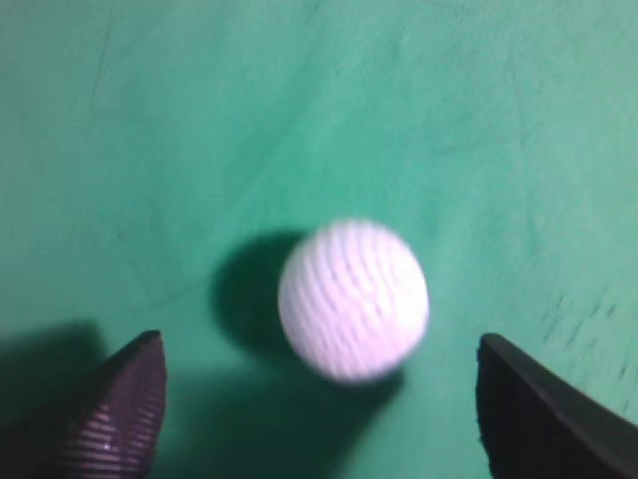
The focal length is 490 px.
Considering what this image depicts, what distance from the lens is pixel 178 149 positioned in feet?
0.55

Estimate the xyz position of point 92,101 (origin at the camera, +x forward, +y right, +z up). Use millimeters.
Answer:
(172, -80, 42)

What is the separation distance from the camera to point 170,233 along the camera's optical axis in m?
0.17

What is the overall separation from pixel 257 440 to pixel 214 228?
0.229 ft

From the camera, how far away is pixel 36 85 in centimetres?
17.3

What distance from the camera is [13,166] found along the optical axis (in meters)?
0.17

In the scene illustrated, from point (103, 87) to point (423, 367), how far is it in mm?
145

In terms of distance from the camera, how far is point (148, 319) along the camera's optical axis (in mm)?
163

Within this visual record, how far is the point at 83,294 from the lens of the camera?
0.16m

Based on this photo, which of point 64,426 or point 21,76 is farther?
point 21,76

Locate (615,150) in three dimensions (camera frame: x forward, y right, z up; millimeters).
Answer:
(163, 97, 24)

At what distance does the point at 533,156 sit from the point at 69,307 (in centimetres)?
16.2

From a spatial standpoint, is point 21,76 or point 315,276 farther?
point 21,76

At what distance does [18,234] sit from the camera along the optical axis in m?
0.17

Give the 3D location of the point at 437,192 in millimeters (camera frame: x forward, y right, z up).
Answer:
(164, 39, 10)

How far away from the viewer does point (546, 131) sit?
0.540ft

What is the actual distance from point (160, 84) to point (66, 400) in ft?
0.39

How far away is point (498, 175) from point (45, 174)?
154mm

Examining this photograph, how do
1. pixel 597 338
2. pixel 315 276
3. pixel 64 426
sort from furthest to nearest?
pixel 597 338, pixel 315 276, pixel 64 426

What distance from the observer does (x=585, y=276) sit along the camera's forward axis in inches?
6.25

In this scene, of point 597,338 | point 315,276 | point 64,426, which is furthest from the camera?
point 597,338

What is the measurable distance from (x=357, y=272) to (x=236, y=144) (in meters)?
0.07
